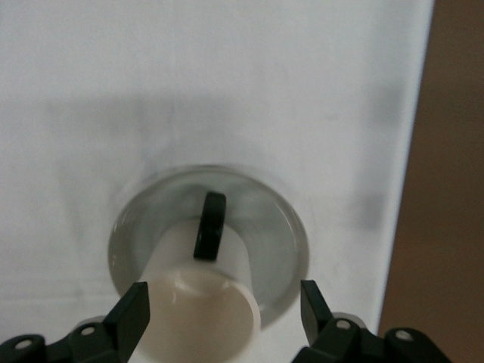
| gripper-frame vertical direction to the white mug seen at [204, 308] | down |
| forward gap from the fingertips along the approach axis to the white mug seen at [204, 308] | 8 centimeters |
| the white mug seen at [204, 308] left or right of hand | left |
